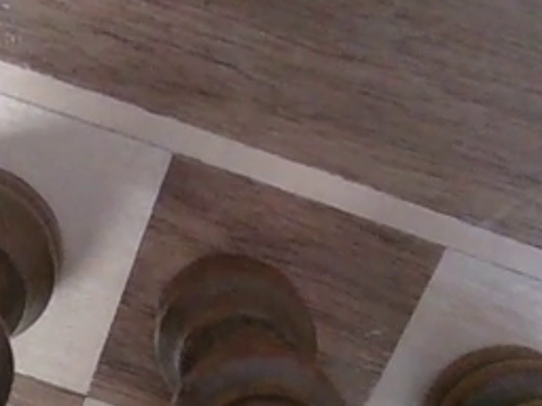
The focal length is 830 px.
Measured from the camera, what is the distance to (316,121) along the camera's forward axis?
0.286 feet

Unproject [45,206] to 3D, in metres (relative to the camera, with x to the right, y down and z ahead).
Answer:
(-0.024, 0.000, 0.085)

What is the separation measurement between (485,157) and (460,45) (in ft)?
0.038

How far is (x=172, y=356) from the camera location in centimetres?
8.2

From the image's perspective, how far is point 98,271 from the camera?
0.089 meters

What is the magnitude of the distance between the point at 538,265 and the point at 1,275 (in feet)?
0.186

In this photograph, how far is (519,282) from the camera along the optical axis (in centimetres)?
9.4

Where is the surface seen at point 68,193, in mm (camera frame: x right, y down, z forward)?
(-21, -1, 86)

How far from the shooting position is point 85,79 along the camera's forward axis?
83 mm

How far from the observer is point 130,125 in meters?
0.085

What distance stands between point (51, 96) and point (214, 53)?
0.66 inches

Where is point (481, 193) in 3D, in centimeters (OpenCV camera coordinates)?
(2.1, -0.1, 9.1)

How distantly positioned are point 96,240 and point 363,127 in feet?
0.097

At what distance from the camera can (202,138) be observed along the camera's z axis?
0.086m

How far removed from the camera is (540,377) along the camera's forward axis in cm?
8.9

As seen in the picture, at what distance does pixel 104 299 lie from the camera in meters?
0.089

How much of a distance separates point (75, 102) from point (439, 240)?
0.133 ft

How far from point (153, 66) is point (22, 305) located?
0.089ft
